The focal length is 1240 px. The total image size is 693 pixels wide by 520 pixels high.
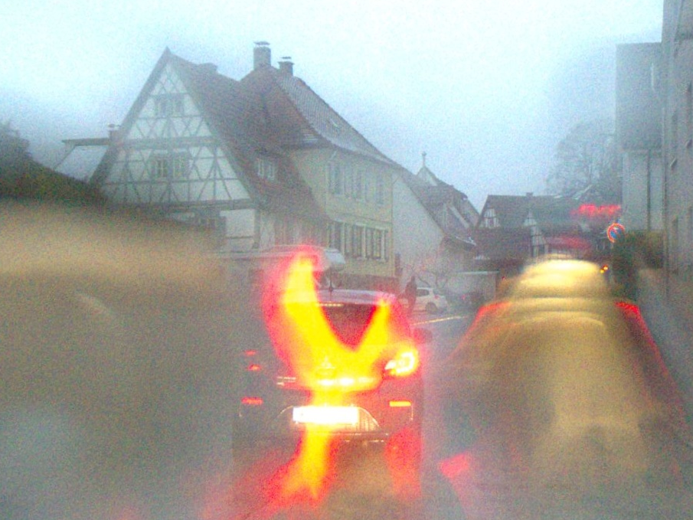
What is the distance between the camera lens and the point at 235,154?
5156 centimetres

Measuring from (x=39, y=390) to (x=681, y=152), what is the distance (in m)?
19.6

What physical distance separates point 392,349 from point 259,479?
140 cm

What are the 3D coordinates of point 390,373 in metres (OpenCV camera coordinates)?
(0.34, 0.85, 9.64)

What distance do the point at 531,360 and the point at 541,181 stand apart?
1009 inches

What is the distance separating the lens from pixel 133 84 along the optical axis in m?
52.0

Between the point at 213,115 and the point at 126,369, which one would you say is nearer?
the point at 126,369

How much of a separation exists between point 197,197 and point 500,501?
143 feet

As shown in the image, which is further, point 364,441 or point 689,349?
point 689,349

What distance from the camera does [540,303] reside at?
1681 cm

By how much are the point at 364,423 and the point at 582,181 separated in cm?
3321

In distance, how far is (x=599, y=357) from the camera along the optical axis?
16.7 meters

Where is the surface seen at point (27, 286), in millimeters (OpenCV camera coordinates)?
(-4556, 357, 17713)

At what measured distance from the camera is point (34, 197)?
1794 cm

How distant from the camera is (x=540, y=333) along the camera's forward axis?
16732 millimetres

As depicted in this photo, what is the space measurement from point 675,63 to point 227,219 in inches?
899

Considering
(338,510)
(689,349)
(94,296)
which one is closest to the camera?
(338,510)

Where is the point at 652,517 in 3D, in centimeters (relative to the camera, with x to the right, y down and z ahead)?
(207, 166, 831)

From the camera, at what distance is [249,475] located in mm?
9600

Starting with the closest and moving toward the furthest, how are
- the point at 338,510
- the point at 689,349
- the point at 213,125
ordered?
1. the point at 338,510
2. the point at 689,349
3. the point at 213,125

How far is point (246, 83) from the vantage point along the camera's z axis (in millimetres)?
61419

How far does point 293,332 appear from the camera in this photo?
965 cm

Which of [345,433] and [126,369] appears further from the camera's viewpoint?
[126,369]
